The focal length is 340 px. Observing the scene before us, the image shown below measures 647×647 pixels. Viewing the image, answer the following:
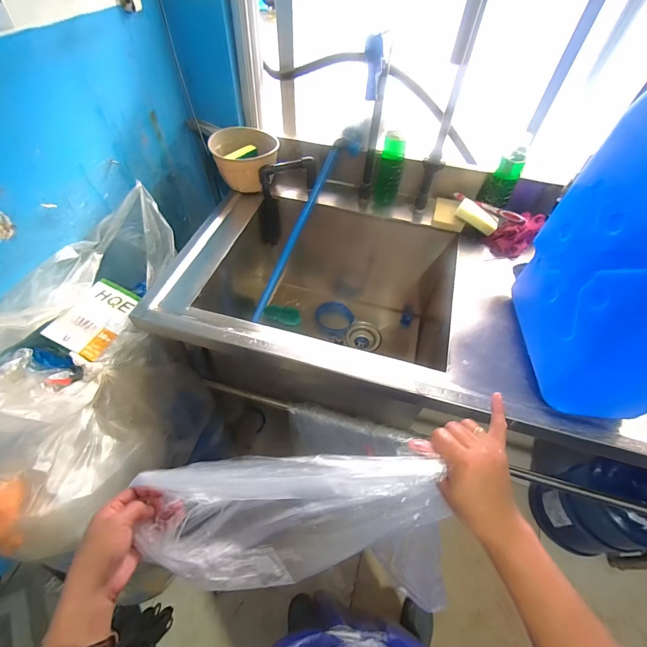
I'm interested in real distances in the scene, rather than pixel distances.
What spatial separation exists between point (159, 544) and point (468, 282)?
0.712 meters

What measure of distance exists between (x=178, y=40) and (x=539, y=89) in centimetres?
83.6

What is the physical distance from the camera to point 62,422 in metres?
0.560

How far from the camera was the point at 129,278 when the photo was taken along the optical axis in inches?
33.61

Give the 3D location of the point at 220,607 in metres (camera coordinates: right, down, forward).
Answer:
(-0.316, 0.876, 1.039)

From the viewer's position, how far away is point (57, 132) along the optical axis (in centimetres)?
61.7

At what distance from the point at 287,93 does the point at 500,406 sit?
979mm

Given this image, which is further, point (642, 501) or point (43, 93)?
point (642, 501)

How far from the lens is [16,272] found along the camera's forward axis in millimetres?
619

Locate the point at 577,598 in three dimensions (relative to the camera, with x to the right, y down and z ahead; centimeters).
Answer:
(23.2, 25.1, 30.8)

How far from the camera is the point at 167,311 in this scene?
671 mm

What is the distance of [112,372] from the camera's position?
652 millimetres

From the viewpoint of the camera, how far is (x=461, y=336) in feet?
2.167

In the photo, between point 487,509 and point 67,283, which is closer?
point 487,509

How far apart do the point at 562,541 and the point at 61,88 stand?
1802 millimetres

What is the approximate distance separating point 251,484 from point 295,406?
469 millimetres

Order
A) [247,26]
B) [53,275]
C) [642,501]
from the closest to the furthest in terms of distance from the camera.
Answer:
[53,275] → [247,26] → [642,501]

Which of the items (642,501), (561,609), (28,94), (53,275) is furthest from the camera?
(642,501)

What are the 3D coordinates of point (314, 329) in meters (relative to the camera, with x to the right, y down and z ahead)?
(-0.030, 0.019, 1.079)

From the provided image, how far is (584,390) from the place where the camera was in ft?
1.742

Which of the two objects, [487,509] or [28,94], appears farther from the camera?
[28,94]

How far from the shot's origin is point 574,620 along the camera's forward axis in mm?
299

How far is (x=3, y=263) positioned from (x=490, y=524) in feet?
2.726
